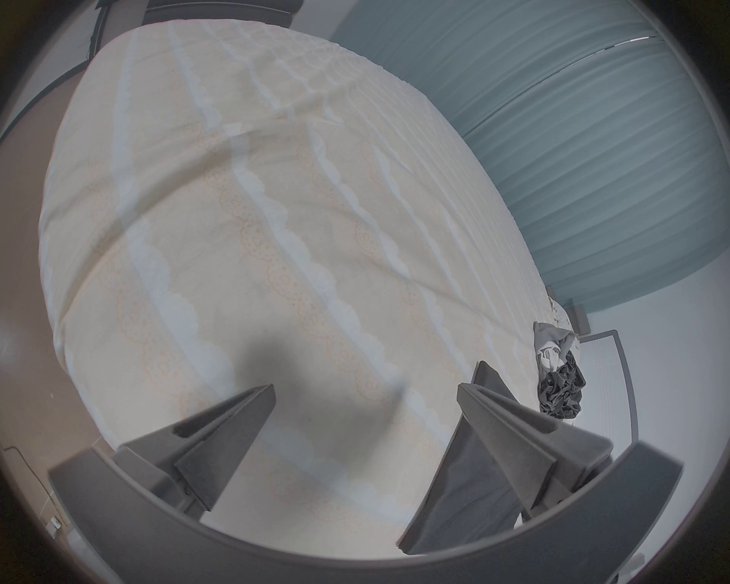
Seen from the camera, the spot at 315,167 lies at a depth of 6in.
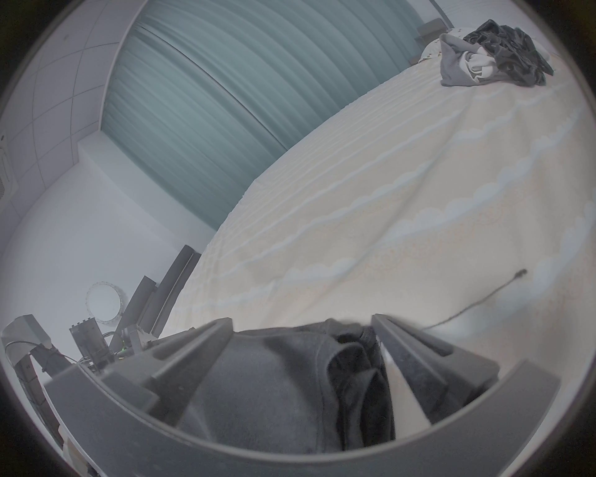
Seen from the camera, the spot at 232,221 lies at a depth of 29in.
